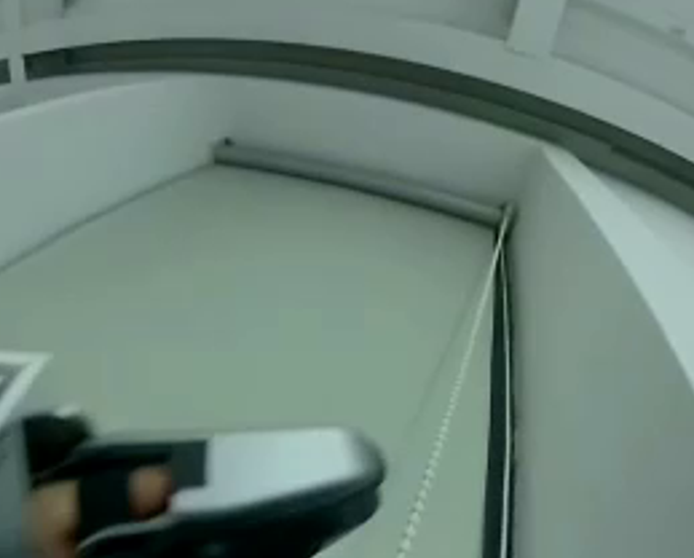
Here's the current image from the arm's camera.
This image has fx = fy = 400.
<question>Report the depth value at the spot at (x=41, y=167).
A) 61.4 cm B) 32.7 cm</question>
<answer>A</answer>
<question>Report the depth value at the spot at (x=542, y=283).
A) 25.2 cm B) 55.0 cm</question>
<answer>B</answer>
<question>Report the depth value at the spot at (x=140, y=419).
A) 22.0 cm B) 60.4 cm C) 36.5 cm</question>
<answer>C</answer>
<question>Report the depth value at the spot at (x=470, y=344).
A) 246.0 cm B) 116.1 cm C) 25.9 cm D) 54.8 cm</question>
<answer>D</answer>
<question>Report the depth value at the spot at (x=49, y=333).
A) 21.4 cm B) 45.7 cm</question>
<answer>B</answer>
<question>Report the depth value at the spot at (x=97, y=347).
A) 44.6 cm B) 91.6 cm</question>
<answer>A</answer>
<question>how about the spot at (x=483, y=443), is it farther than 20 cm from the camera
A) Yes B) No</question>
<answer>A</answer>
